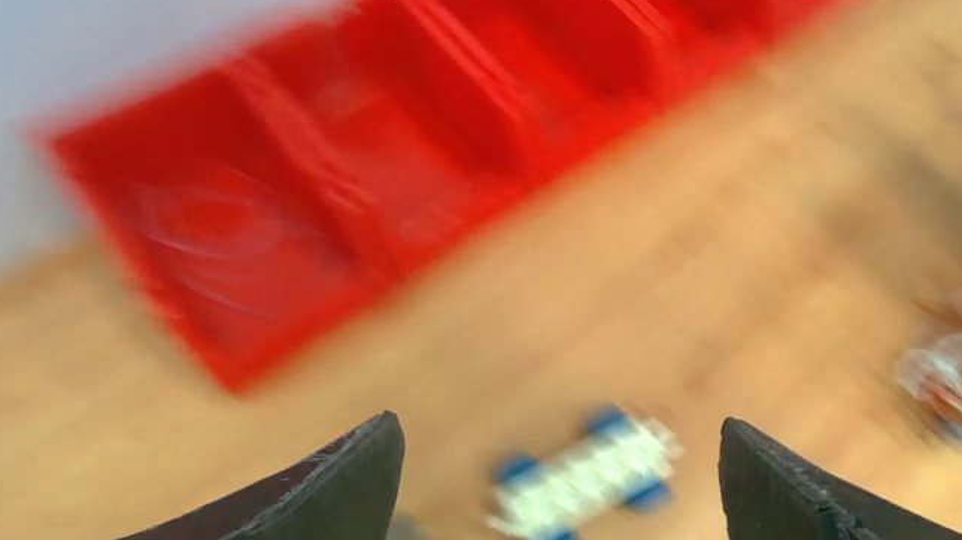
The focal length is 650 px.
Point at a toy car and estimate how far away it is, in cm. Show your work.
Pixel: (610, 472)
Opposite edges: (499, 530), (672, 433)
Size in pixels = √((672 - 499)² + (530 - 433)²) = 198 px
Physical size ≈ 12.6 cm
Depth = focal length · physical size / size in pixels = 650 · 12.6 / 198 = 41.4 cm
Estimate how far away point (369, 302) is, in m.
0.418
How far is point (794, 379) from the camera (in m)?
0.449
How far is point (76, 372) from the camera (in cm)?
40.1
